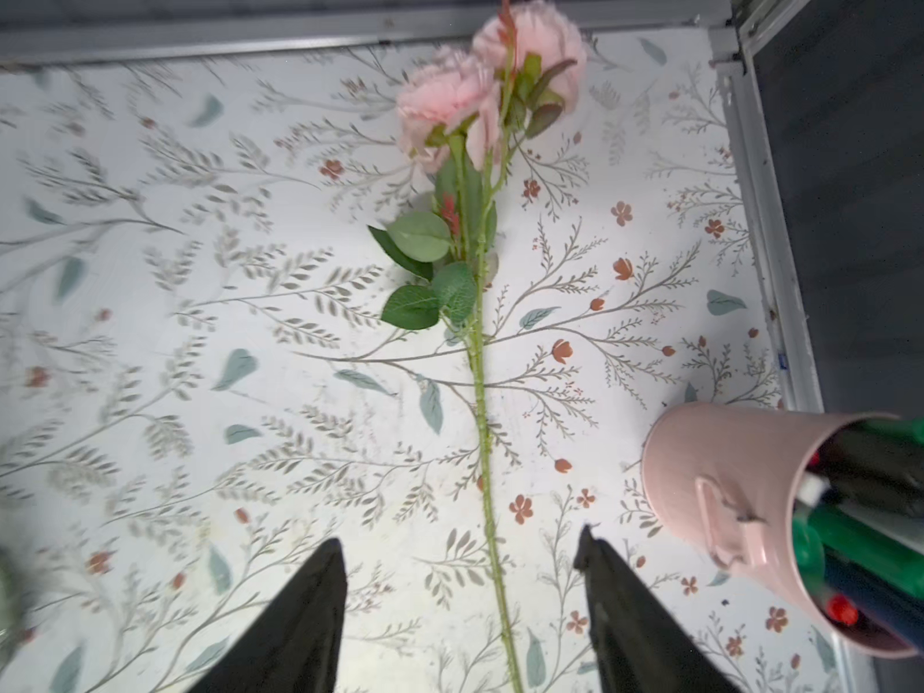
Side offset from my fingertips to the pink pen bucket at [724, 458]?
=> Maybe 13.5 cm right.
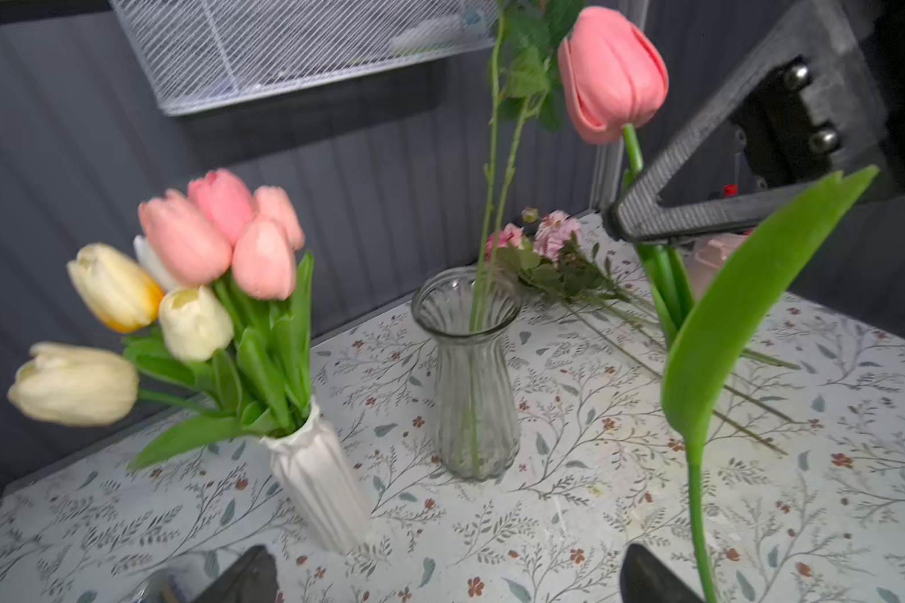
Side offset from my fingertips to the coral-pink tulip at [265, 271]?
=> Maybe 9.7 cm left.
